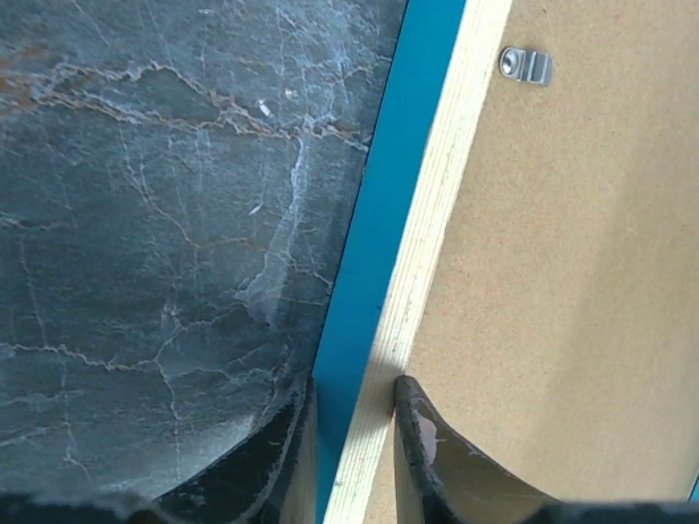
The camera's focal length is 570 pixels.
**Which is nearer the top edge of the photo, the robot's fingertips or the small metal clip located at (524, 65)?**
the small metal clip located at (524, 65)

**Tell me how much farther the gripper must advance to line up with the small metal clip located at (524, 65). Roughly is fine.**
0.07m

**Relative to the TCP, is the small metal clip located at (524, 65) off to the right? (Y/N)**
Y

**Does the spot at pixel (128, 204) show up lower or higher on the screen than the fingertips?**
higher

